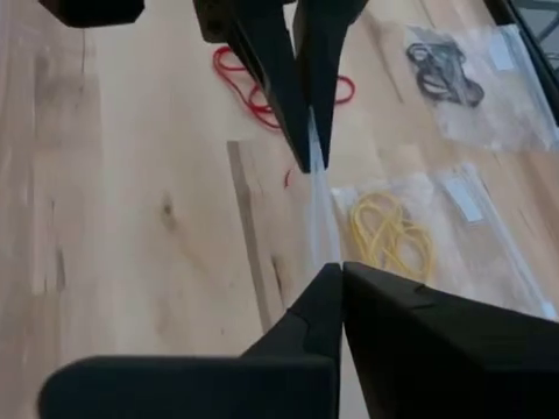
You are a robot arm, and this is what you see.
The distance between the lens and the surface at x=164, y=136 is 29.8 cm.
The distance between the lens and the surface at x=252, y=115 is 32.2 cm.
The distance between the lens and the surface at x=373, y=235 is 29.8 cm.
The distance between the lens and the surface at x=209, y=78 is 32.9 cm.
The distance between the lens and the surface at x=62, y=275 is 24.5 cm.
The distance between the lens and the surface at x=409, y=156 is 33.8 cm.
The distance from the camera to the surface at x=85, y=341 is 23.3 cm.
